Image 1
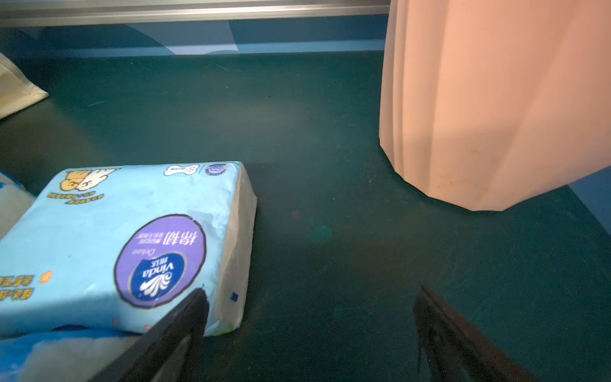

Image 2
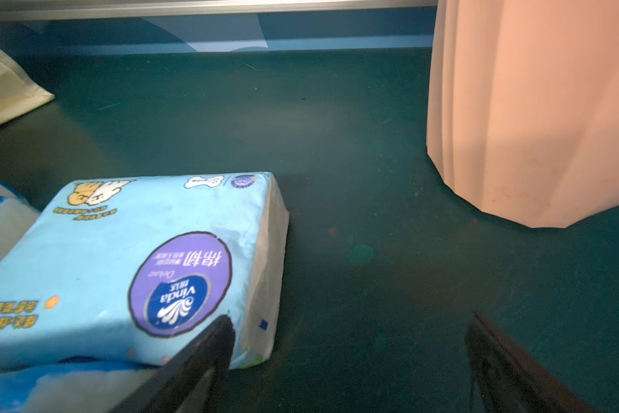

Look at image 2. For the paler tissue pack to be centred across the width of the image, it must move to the right.
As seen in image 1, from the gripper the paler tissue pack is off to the left.
